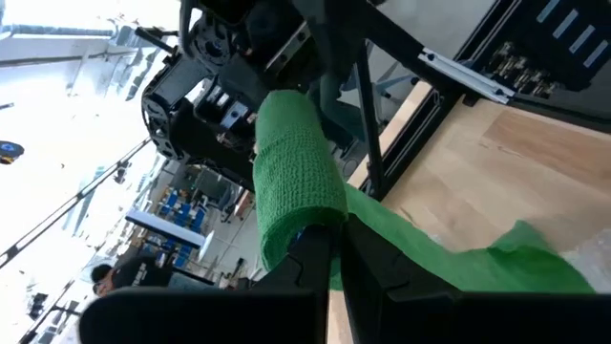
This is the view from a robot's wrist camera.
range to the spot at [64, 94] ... 12.5 feet
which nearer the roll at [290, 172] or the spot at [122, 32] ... the roll at [290, 172]
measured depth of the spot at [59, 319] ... 12.3 feet
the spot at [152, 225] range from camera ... 11.5 feet
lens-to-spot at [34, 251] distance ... 12.7 feet
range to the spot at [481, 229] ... 1.3 feet
